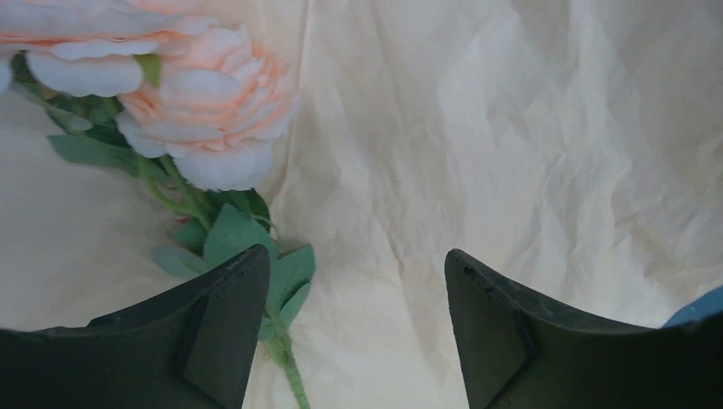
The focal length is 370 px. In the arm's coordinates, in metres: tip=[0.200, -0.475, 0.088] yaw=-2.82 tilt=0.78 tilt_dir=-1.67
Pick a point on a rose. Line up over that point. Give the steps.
Rose: at (209, 119)
Where the gripper would land: (315, 220)
Gap right in the image ~ -0.052 m
Gap up in the image ~ 0.051 m
Image right, in the arm's axes = (cos(yaw), sin(yaw)) = (cos(-2.82), sin(-2.82)) = (-0.949, -0.316)
Image up, in the arm's axes = (-sin(yaw), cos(yaw)) = (0.316, -0.949)
Move = gap right * image right + gap up * image up = -0.052 * (-0.949, -0.316) + 0.051 * (0.316, -0.949) = (0.065, -0.032) m
Target = tip + move = (0.200, -0.475) + (0.065, -0.032) = (0.265, -0.507) m
Distance to move = sqrt(0.065**2 + (-0.032)**2) = 0.072 m
Lined up to begin with (within 0.02 m)? 0.072 >= 0.02, so no
